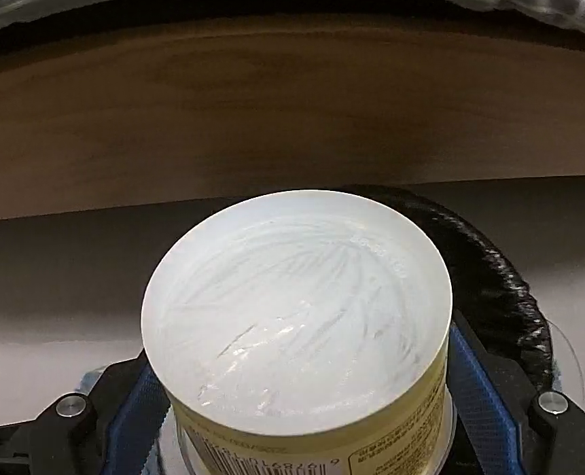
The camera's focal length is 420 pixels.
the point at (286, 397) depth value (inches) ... 2.7
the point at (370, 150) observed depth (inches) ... 10.7
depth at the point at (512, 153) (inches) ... 11.3
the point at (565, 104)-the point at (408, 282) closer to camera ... point at (408, 282)
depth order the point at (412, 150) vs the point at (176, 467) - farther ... point at (176, 467)
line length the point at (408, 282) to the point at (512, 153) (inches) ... 10.4
